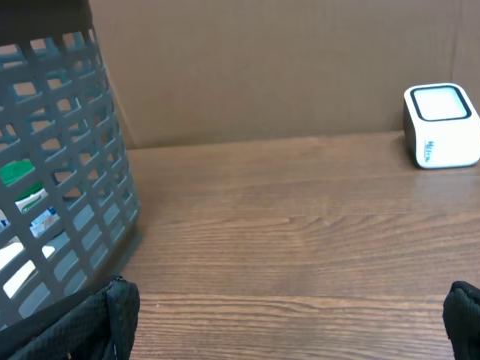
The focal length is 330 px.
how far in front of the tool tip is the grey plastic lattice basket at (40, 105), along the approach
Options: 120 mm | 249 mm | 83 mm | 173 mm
173 mm
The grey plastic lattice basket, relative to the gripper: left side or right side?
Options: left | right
left
